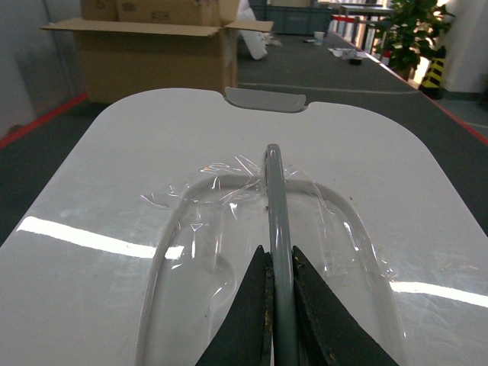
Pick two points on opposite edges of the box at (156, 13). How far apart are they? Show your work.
True span ~ 30.0 cm
Opposite edges: (117, 13), (218, 13)
Span in the image = 218 - 117 = 101 px
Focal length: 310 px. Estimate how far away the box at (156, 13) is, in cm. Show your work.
Distance = focal length * true span / span in the image = 310 * 30.0 / 101 = 92.1 cm
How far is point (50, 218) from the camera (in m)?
0.14
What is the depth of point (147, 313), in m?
0.12
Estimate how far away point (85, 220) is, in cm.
14.5
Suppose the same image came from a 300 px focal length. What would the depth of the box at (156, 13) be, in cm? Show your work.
Distance = focal length * true span / span in the image = 300 * 30.0 / 101 = 89.1 cm
